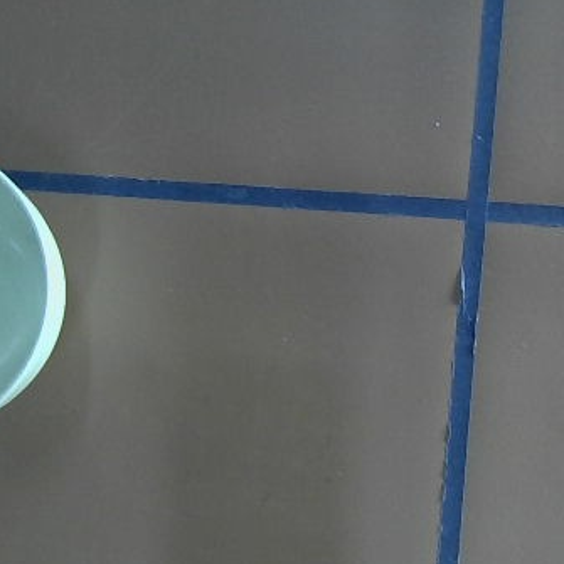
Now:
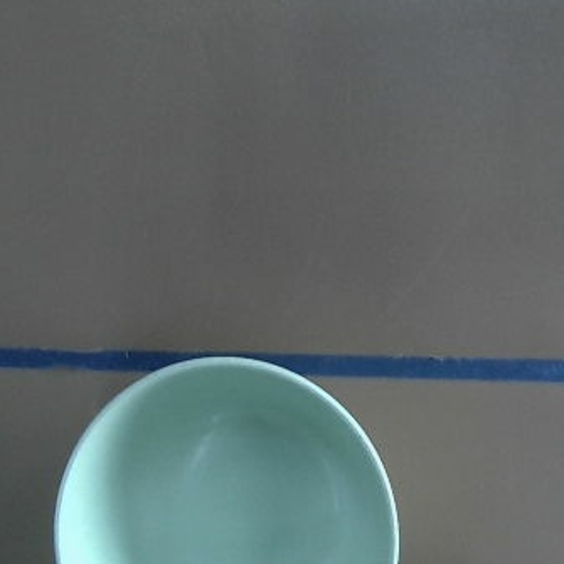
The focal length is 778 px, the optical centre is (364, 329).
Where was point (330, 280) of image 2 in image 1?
[54, 105]
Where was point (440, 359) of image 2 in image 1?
[142, 179]
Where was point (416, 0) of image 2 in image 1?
out of view
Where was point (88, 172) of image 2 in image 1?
out of view
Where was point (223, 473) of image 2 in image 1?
out of view
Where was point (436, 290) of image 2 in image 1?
[144, 118]
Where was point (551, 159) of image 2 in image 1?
[247, 10]
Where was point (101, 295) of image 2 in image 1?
out of view
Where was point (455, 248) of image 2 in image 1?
[162, 83]
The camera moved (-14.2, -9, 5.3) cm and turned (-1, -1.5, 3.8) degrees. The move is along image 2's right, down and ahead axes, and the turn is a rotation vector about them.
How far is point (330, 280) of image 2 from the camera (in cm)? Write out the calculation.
Match in image 1: (54, 105)
Lens distortion: small
With the camera's turn undone = (54, 105) rotated by (1, 1.5, -3.8) degrees = (61, 113)
Disparity in x = 61 − 330 = -269 px
Pixels from centre = 61 − 364 = -303 px
Depth = (focal length × move right − pixels from centre × move ahead) ÷ disparity = (778 × (-14.2) − (-303) × 5.3) ÷ (-269) = (-11047.6 − (-1605.9)) ÷ (-269) = -9441.7 ÷ (-269) = 35.1 cm
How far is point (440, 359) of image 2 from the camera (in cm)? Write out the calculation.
Match in image 1: (142, 179)
Lens distortion: small
With the camera's turn undone = (142, 179) rotated by (1, 1.5, -3.8) degrees = (153, 180)
Disparity in x = 153 − 440 = -287 px
Pixels from centre = 153 − 364 = -211 px
Depth = (focal length × move right − pixels from centre × move ahead) ÷ disparity = (778 × (-14.2) − (-211) × 5.3) ÷ (-287) = (-11047.6 − (-1118.3)) ÷ (-287) = -9929.3 ÷ (-287) = 34.6 cm
